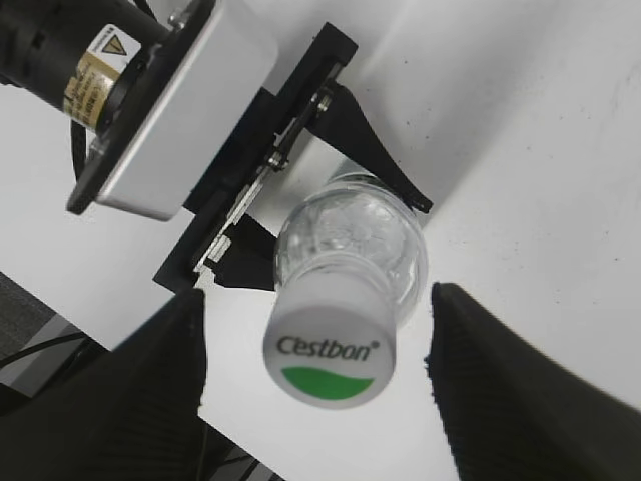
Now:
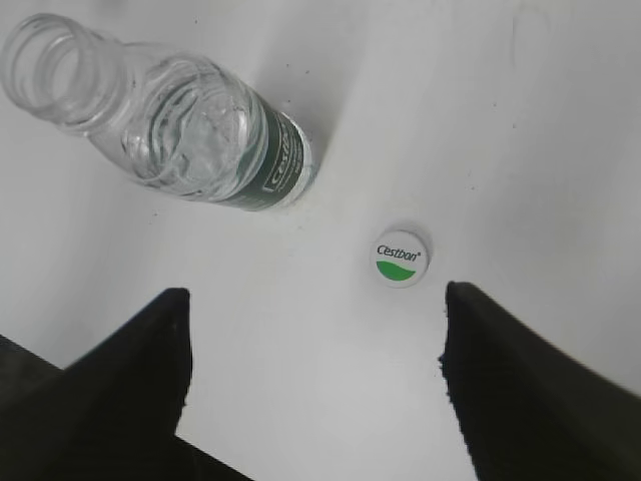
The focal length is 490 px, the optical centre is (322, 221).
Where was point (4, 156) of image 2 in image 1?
[53, 124]
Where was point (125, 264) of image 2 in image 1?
hidden
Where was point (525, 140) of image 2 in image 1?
[616, 280]
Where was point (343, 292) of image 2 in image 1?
[400, 357]
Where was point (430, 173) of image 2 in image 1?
[516, 281]
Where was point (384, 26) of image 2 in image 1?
[518, 122]
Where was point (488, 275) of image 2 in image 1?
hidden
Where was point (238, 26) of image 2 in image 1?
[357, 65]
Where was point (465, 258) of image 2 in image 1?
hidden
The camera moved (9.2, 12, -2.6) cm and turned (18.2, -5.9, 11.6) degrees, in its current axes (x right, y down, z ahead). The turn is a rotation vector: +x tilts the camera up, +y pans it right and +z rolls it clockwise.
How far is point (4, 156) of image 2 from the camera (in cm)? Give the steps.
Match in image 1: (53, 124)
Lens distortion: small
With the camera's turn undone = (53, 124) rotated by (-18.2, 5.9, -11.6) degrees = (116, 330)
Parallax in y = 330 - 156 = 174 px
Pixels from centre = 330 - 221 = 109 px
Depth = (focal length × move down - pixels from centre × move ahead) / parallax = (490 × 12 - 109 × (-2.6)) / 174 = (5880 - (-283.4)) / 174 = 6163.4 / 174 = 35.4 cm
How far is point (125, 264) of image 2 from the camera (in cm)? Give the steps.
Match in image 1: hidden, so can't triangulate
Depth ≈ 32.7 cm
